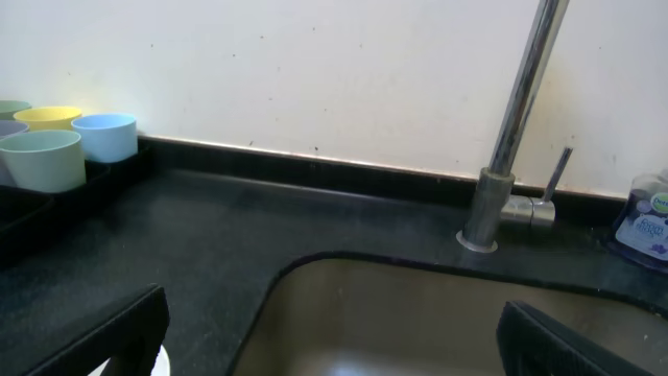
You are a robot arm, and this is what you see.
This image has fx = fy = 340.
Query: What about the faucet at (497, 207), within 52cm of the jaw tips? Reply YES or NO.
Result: YES.
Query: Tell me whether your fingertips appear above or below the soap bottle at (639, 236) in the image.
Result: Below.
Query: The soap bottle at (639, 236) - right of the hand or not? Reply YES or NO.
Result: YES.
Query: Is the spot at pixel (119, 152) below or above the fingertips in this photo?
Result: Above.
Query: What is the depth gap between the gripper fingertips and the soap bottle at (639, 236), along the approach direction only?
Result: ~231mm.
